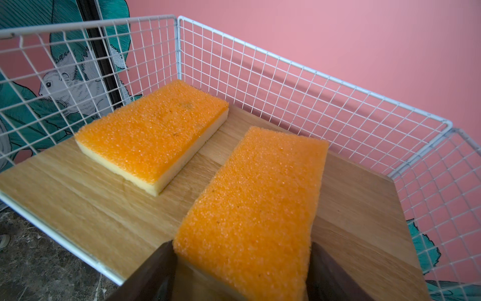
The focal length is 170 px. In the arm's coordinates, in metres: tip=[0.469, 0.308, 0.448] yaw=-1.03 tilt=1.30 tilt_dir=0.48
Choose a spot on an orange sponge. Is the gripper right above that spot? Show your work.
Orange sponge: pixel (254, 195)
Where the gripper would land: (236, 252)
Offset right in the image: about 0.009 m
Offset up in the image: about 0.026 m
Image right, in the arm's axes = (cos(yaw), sin(yaw)) = (cos(-1.03), sin(-1.03)) = (0.515, -0.857)
Image up, in the arm's axes = (-sin(yaw), cos(yaw)) = (0.857, 0.515)
Move = offset right * image right + offset up * image up = 0.009 * (0.515, -0.857) + 0.026 * (0.857, 0.515) = (0.027, 0.006) m
Target = tip + move = (0.469, 0.308) + (0.027, 0.006) = (0.496, 0.314) m
Length of the move = sqrt(0.027^2 + 0.006^2) = 0.028 m
Lined up (within 0.02 m)? 0.028 >= 0.02, so no
